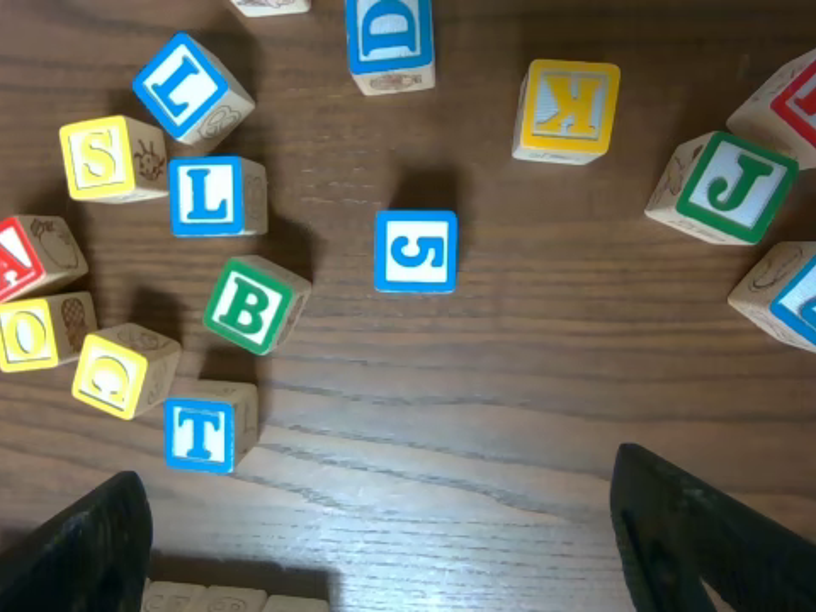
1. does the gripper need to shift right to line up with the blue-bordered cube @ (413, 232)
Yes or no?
Yes.
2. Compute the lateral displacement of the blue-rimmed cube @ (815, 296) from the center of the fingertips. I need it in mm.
151mm right.
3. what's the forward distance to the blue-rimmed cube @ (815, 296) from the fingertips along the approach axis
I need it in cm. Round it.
10cm.
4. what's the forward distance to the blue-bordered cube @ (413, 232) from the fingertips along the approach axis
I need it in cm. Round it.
12cm.
